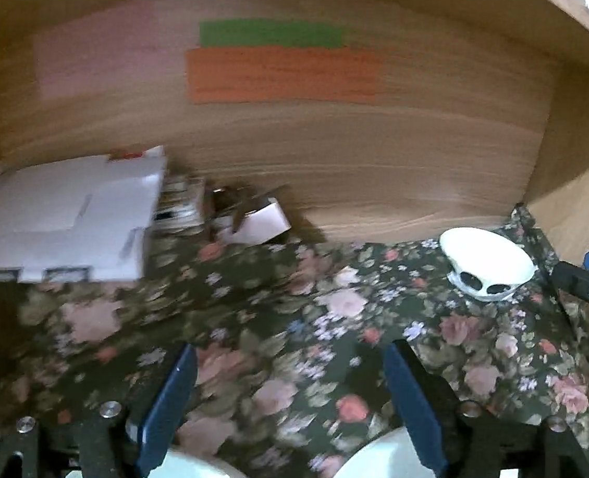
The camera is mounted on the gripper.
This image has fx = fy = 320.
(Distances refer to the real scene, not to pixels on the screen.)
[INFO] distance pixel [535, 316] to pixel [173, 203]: 18.2 inches
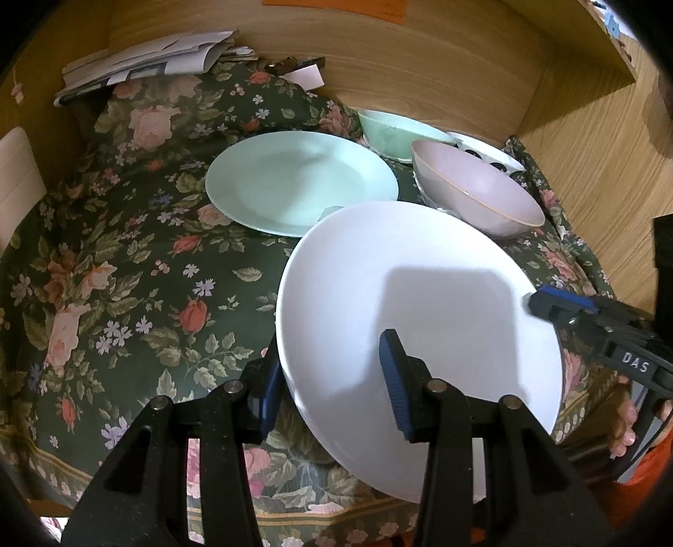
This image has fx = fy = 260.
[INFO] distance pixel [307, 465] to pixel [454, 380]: 3.6 inches
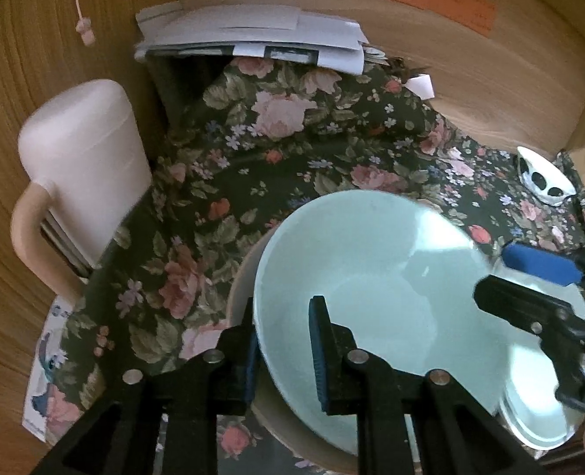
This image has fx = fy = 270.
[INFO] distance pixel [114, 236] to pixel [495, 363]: 9.2 inches
